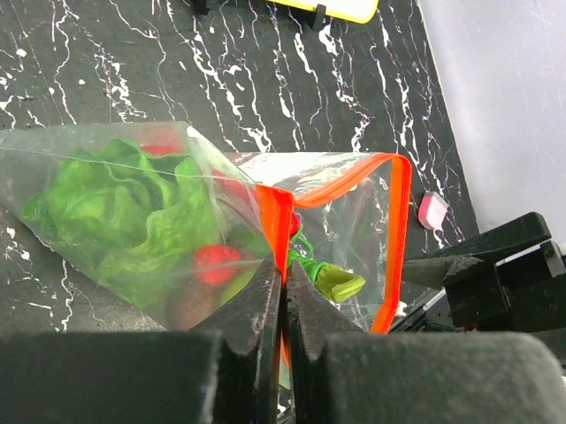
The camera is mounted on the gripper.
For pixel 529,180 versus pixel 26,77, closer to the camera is pixel 26,77.
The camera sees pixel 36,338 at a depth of 3 cm.
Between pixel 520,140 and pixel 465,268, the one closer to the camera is pixel 465,268.
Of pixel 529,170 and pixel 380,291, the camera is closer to pixel 380,291.
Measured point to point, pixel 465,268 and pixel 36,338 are 32 cm apart.
